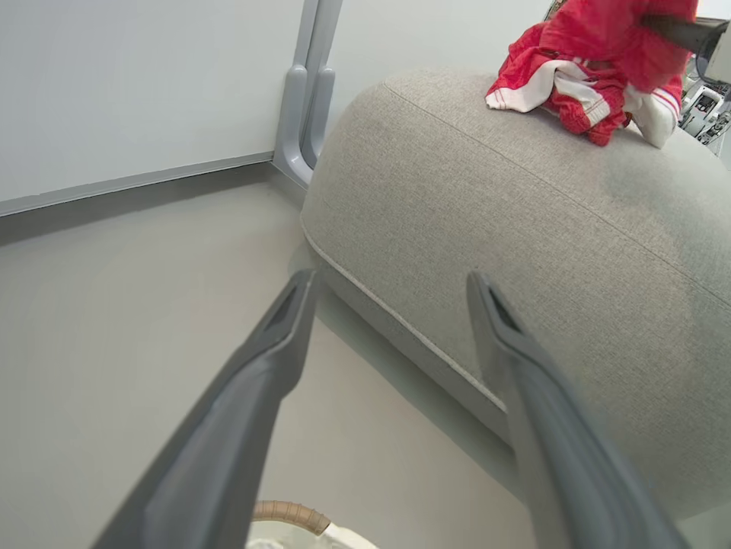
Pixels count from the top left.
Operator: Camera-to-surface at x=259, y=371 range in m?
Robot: 0.076m
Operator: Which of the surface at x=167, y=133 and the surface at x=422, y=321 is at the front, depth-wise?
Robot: the surface at x=422, y=321
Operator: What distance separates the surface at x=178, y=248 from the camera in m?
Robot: 0.561m
